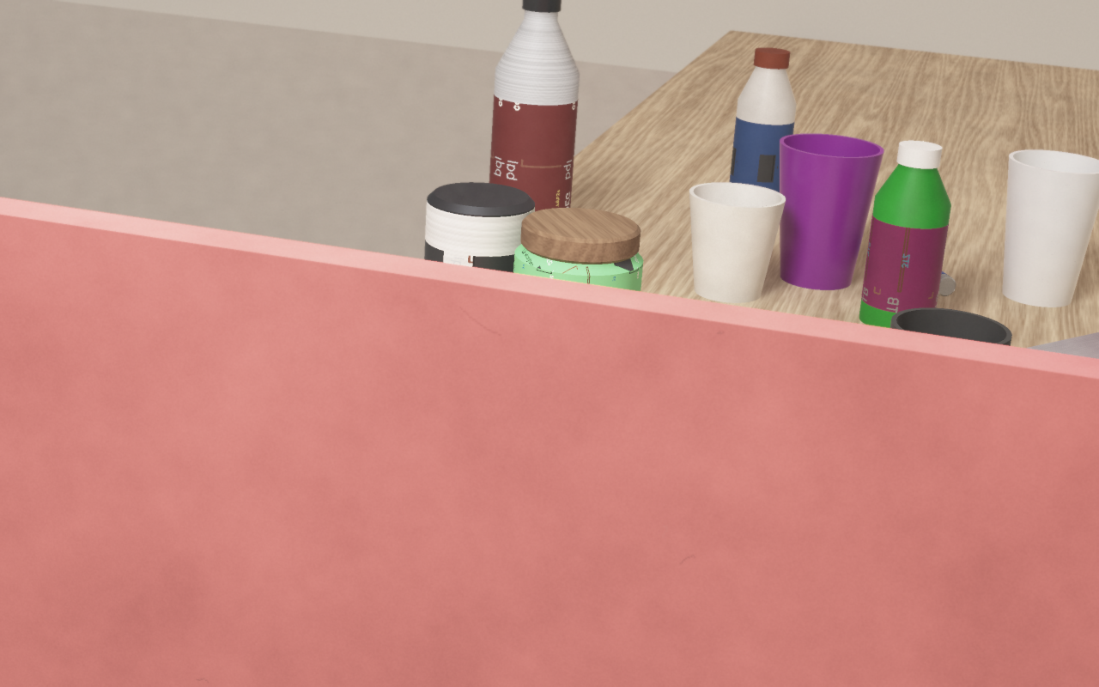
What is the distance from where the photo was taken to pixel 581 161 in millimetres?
1660

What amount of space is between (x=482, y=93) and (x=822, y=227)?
155.23 inches

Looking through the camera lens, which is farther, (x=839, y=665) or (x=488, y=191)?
(x=488, y=191)

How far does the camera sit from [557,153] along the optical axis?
1.334 m

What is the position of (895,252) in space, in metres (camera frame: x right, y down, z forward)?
(0.244, -0.064, 1.213)

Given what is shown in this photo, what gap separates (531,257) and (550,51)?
37.8 centimetres

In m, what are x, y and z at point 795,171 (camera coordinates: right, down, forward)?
(0.185, -0.129, 1.288)

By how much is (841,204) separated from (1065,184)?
0.537 feet

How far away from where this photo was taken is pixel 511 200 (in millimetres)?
1036

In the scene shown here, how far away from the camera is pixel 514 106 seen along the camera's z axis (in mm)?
1319

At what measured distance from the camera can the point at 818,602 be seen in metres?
0.596

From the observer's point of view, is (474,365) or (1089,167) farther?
(1089,167)

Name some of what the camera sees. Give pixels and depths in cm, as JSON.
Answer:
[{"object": "cup", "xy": [824, 207], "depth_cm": 128.6}]

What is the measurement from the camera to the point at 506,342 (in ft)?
1.961

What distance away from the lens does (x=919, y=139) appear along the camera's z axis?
1.852m

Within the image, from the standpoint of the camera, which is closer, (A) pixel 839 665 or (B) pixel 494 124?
(A) pixel 839 665

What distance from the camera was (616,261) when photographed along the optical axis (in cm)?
97.0

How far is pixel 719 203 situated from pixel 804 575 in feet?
2.405
